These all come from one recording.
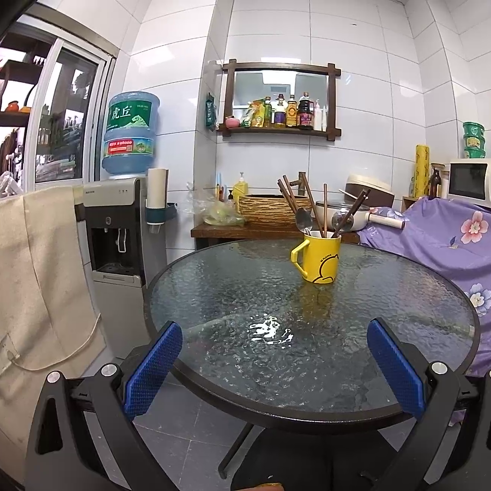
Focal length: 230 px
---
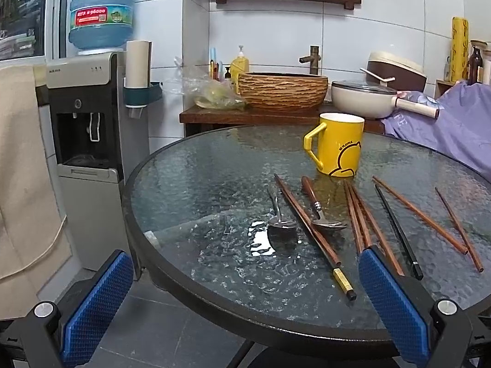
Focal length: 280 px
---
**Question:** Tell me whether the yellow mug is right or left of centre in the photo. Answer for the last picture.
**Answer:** right

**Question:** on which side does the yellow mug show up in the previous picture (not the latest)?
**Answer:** right

